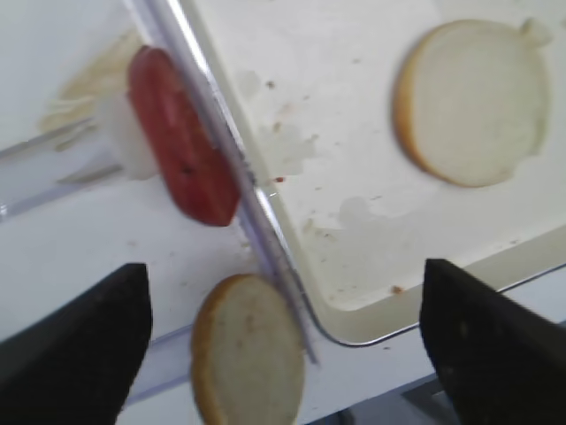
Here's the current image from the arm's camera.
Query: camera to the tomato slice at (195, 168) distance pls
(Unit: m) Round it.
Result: 0.19 metres.
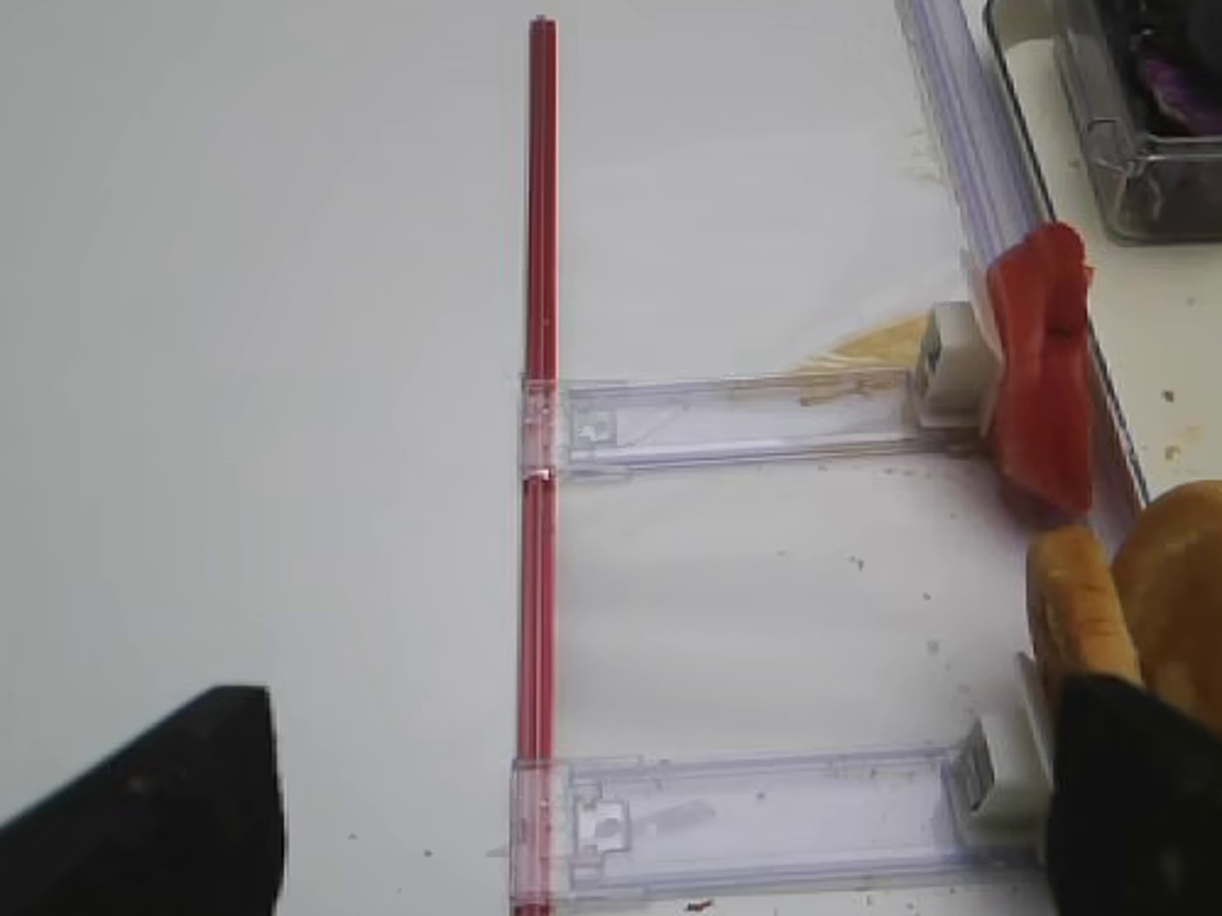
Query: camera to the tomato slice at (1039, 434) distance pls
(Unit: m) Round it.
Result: 0.35 metres.
